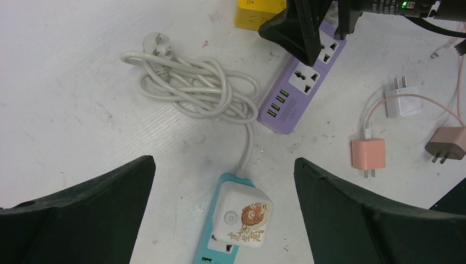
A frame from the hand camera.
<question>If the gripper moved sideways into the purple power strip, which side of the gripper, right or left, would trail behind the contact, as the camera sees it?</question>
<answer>left</answer>
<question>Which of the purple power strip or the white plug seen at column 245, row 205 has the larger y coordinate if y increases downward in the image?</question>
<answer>the white plug</answer>
